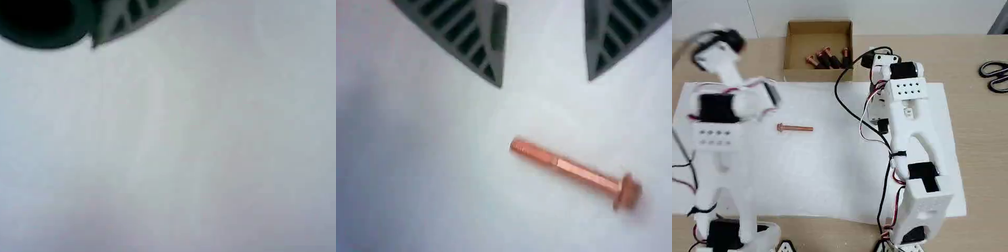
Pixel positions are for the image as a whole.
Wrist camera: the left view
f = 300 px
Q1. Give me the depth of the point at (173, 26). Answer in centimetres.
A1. ~18.0 cm

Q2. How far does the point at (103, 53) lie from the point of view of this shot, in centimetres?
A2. ~18.9 cm

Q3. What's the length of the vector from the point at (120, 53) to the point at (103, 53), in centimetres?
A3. ~1.1 cm

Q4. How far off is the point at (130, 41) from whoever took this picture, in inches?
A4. ~7.3 in

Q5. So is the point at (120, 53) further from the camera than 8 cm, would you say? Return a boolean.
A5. True

